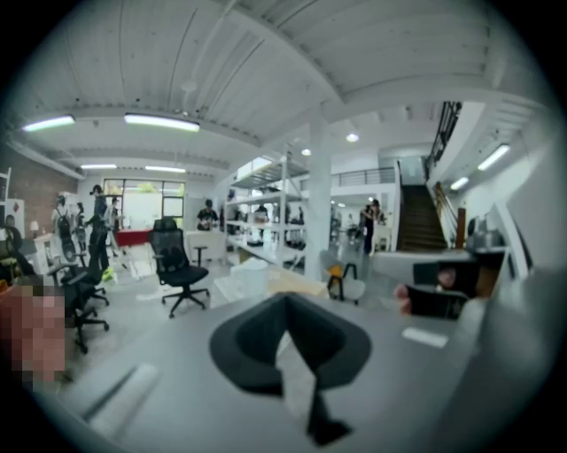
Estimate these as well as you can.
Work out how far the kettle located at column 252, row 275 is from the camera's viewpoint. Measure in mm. 581 millimeters.
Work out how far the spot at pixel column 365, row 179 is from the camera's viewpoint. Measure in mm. 6389 millimeters.
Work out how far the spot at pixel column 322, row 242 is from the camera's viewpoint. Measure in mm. 1757 millimeters.
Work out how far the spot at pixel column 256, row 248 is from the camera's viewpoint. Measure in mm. 2145 millimeters.
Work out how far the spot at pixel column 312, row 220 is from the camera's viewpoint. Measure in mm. 1754 millimeters.
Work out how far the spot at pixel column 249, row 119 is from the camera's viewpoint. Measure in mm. 1986 millimeters.
